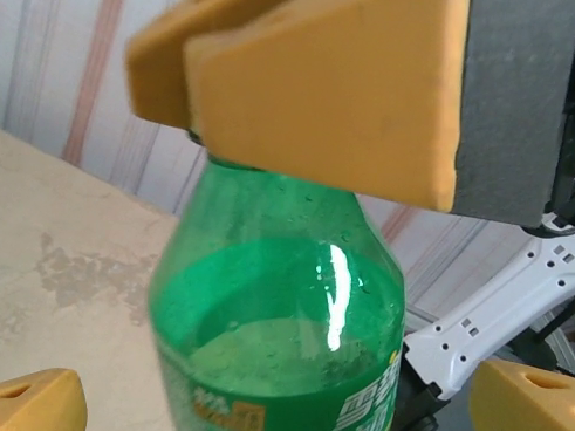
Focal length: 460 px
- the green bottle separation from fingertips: 11 mm
